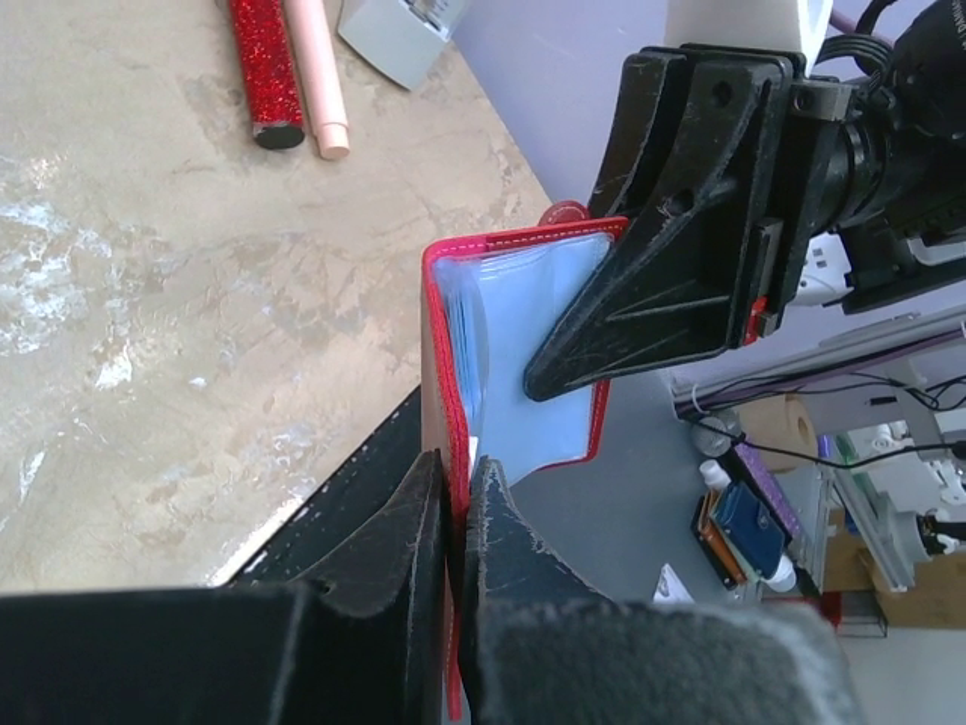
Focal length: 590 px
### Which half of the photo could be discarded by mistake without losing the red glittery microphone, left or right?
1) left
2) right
2

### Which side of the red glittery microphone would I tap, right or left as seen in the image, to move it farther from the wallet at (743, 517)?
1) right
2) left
1

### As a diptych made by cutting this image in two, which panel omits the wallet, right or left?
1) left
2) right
1

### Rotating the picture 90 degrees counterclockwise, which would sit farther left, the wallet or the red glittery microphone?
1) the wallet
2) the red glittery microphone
2

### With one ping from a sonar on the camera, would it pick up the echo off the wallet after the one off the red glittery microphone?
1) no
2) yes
2

